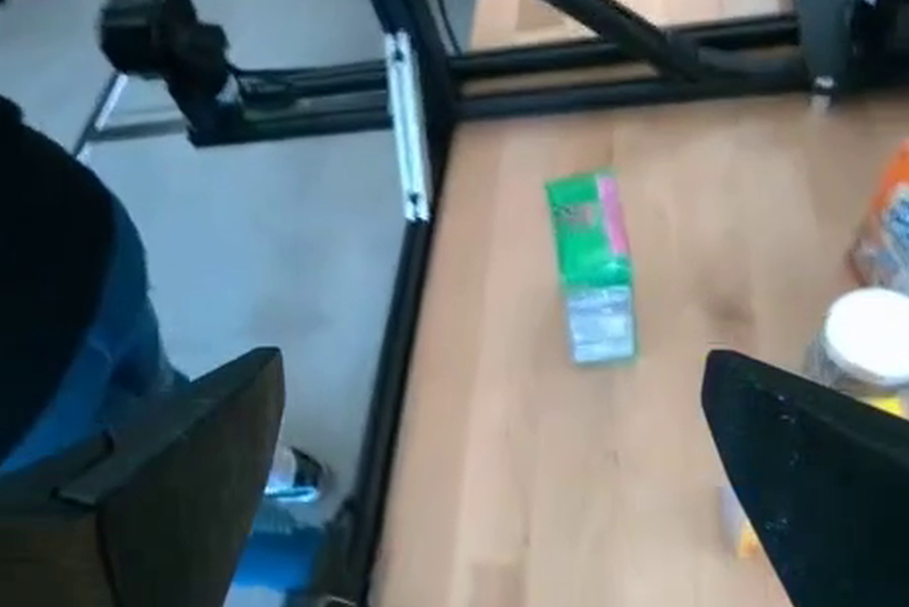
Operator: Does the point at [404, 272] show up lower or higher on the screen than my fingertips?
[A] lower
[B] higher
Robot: [B] higher
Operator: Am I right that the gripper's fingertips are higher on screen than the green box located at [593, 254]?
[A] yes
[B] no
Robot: [B] no
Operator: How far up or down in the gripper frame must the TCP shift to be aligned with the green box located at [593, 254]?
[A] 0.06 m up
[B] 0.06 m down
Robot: [B] 0.06 m down
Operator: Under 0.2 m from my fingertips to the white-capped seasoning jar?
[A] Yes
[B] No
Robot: [B] No
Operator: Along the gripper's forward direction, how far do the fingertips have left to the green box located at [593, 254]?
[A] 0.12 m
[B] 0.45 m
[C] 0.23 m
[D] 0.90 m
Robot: [C] 0.23 m
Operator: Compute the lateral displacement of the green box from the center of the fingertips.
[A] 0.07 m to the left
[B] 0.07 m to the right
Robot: [B] 0.07 m to the right
